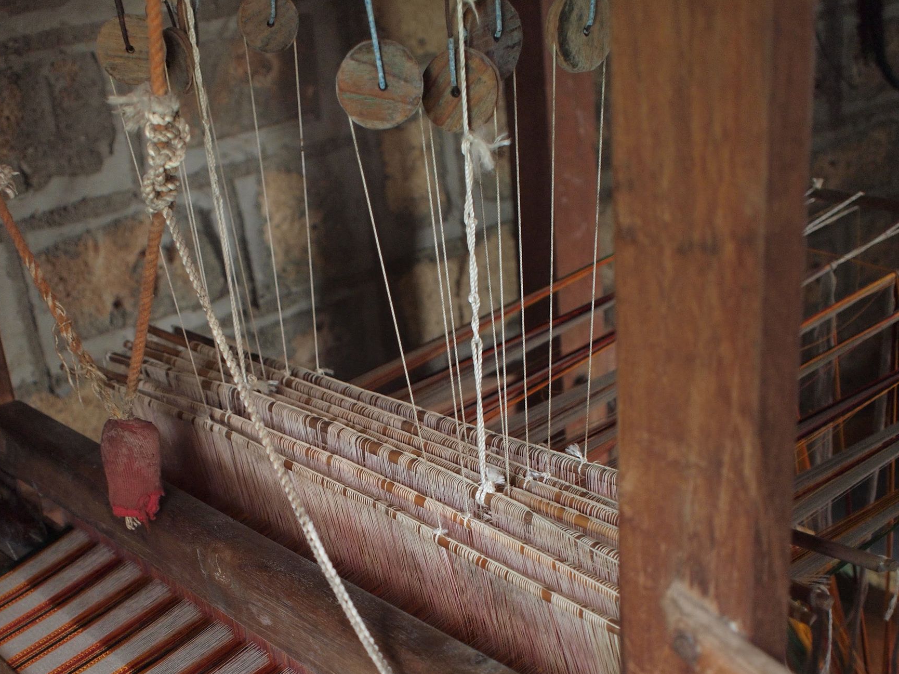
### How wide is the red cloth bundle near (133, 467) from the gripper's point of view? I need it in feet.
0.2 feet.

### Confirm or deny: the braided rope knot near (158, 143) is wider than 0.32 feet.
No.

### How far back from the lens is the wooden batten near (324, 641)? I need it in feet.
5.7 feet.

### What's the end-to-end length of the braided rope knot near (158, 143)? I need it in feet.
0.4 feet.

